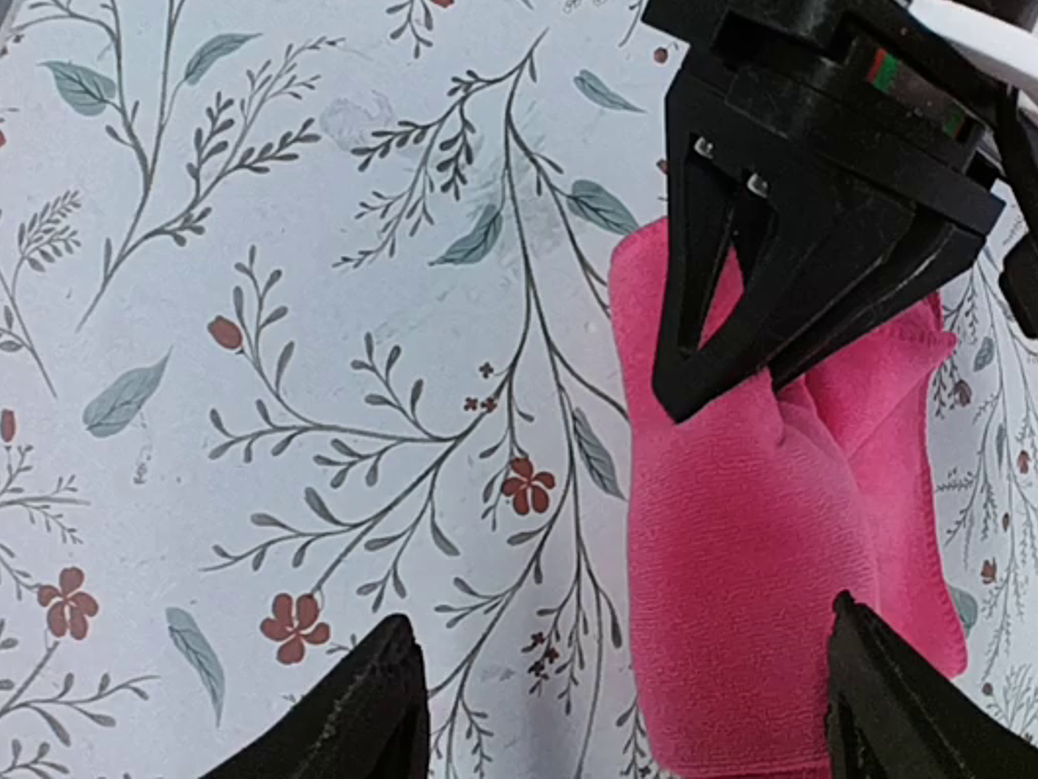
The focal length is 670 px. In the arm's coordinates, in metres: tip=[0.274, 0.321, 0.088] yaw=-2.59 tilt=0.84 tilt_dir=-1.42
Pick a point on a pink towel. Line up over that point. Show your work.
Pink towel: at (782, 504)
Where the gripper would land: (502, 590)
Error right in the image ≈ 0.046 m
Error up in the image ≈ 0.022 m
Image right, in the arm's axes = (cos(yaw), sin(yaw)) = (cos(-2.59), sin(-2.59)) = (-0.852, -0.524)
Image up, in the arm's axes = (-sin(yaw), cos(yaw)) = (0.524, -0.852)
Move = error right * image right + error up * image up = 0.046 * (-0.852, -0.524) + 0.022 * (0.524, -0.852) = (-0.028, -0.043) m
Target = tip + move = (0.274, 0.321) + (-0.028, -0.043) = (0.246, 0.278) m
Length of the move = sqrt((-0.028)^2 + (-0.043)^2) = 0.051 m
Lined up already (within 0.02 m)? 0.051 >= 0.02, so no
